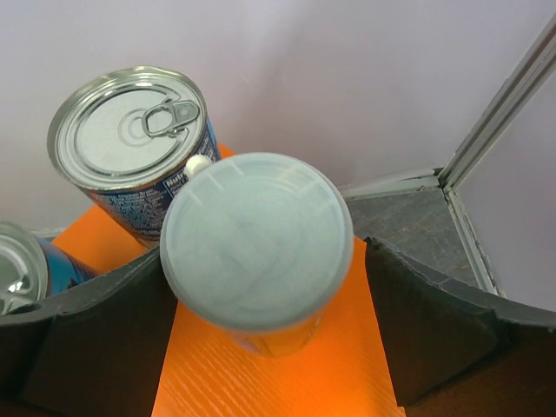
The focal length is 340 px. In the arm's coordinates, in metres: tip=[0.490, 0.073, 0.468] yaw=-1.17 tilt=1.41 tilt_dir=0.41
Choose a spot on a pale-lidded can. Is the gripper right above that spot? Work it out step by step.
Pale-lidded can: pixel (257, 239)
Where the gripper would land: (273, 247)
Error right in the image ~ -0.004 m
Error up in the image ~ -0.011 m (measured in the arm's xy plane; from this camera angle, the point appears above the landing spot)
Image right, in the arm's axes = (cos(yaw), sin(yaw)) = (cos(-1.17), sin(-1.17)) = (0.390, -0.921)
Image up, in the arm's axes = (-sin(yaw), cos(yaw)) = (0.921, 0.390)
Move = error right * image right + error up * image up = -0.004 * (0.390, -0.921) + (-0.011) * (0.921, 0.390) = (-0.012, -0.001) m
New position = tip + move = (0.490, 0.073) + (-0.012, -0.001) = (0.478, 0.072) m
Length of the move = sqrt((-0.012)**2 + (-0.001)**2) = 0.012 m
Lined up (within 0.02 m)? 0.012 < 0.02, so yes
